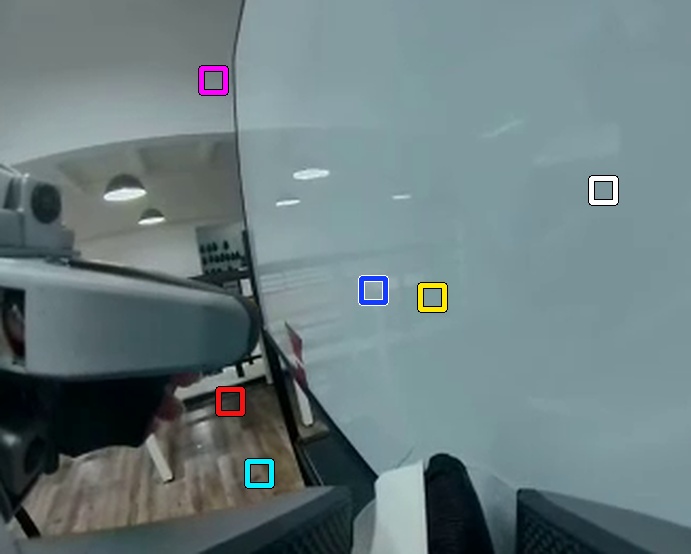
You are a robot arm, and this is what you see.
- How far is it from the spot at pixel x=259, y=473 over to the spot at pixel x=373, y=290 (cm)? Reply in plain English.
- approx 178.3 cm
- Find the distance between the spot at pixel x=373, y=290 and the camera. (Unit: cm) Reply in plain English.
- Approximately 22.0 cm.
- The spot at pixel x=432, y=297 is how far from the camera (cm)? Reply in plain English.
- 15.6 cm, roughly.
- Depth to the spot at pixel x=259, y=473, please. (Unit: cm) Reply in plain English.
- Estimated at 158.0 cm.
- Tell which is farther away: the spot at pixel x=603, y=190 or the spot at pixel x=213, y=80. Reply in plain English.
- The spot at pixel x=213, y=80 is the more distant one.
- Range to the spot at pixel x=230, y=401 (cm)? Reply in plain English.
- 254.2 cm, roughly.
